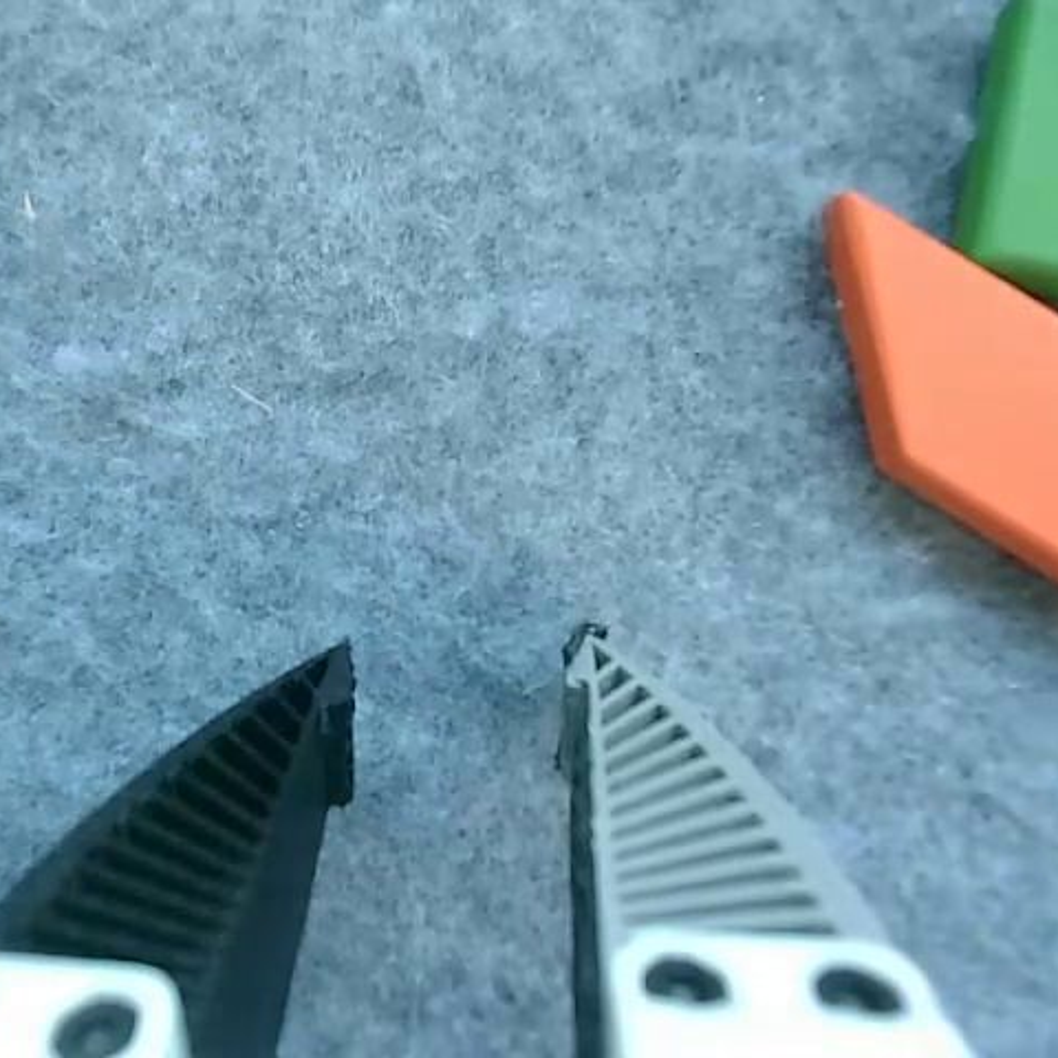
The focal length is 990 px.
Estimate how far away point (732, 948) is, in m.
0.075
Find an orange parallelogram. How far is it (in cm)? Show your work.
Pixel: (979, 380)
Edge pixels: (915, 487), (1030, 300)
Apparent size = √((1030 - 915)² + (487 - 300)²) = 220 px
Actual size ≈ 2.5 cm
Distance from the camera = focal length · actual size / apparent size = 990 · 2.5 / 220 = 11.2 cm
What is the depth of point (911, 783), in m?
0.124
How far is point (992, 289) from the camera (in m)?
0.117
